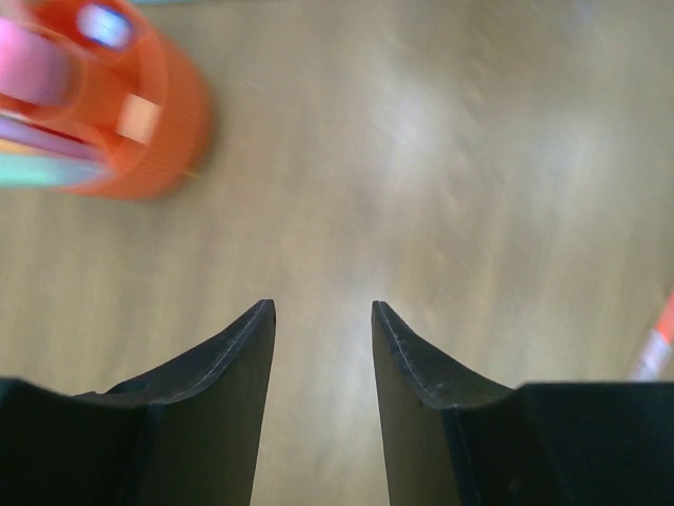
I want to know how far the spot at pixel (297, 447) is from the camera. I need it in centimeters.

35.7

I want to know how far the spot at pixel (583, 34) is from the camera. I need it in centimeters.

30.5

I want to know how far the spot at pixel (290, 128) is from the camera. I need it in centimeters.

35.2

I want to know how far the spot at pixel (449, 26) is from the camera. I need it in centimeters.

32.4

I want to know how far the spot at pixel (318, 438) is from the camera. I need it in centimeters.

35.3

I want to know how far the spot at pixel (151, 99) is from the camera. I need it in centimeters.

29.5

